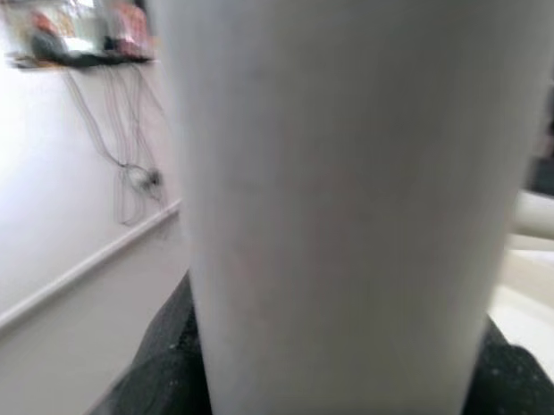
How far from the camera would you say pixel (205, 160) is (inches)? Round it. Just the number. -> 2
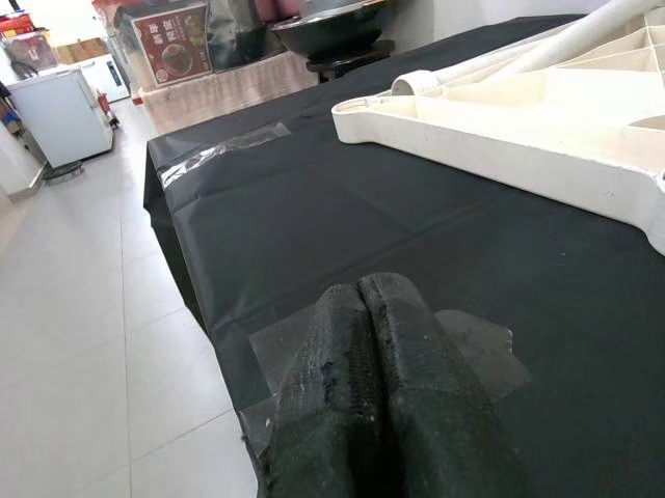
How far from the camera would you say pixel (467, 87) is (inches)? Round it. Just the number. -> 16
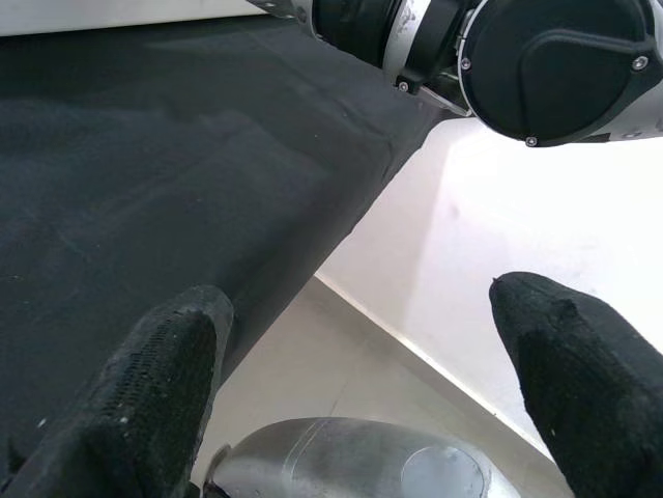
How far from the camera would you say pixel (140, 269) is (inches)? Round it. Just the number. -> 8
